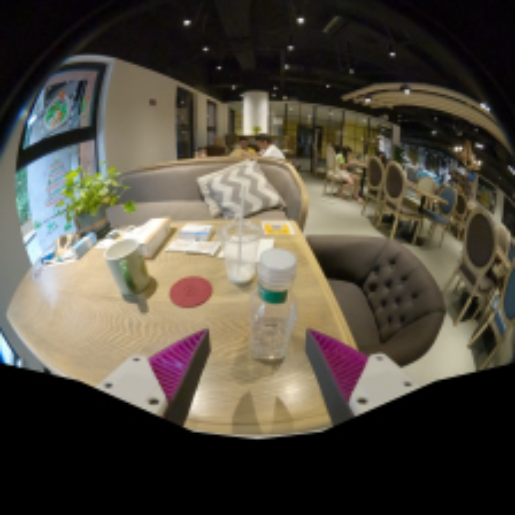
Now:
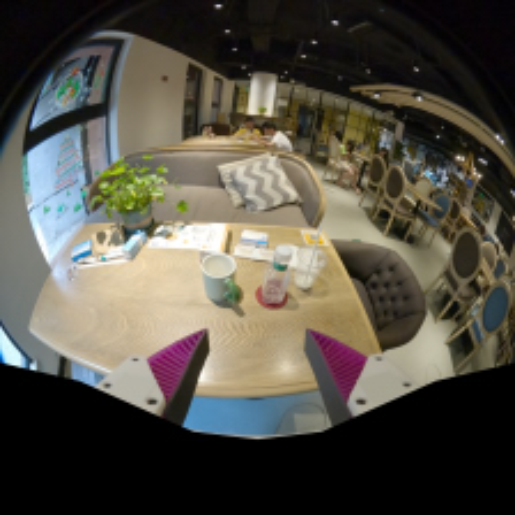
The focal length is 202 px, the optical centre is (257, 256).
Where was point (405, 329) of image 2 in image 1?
[420, 337]
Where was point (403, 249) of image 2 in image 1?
[412, 252]
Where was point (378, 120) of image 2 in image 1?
[374, 128]
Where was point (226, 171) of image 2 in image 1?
[204, 182]
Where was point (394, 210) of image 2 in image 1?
[397, 211]
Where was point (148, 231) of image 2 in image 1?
[101, 233]
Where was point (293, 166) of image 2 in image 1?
[275, 170]
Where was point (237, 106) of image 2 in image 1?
[235, 130]
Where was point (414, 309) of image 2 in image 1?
[428, 308]
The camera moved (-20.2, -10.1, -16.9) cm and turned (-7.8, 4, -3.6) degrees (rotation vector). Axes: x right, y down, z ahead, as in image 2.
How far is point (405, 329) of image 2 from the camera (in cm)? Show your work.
In image 1: (420, 337)
Lens distortion: too large to triangulate
Estimated depth: about 57.1 cm
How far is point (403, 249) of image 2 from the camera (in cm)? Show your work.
In image 1: (412, 252)
Lens distortion: too large to triangulate
Estimated depth: about 220.3 cm
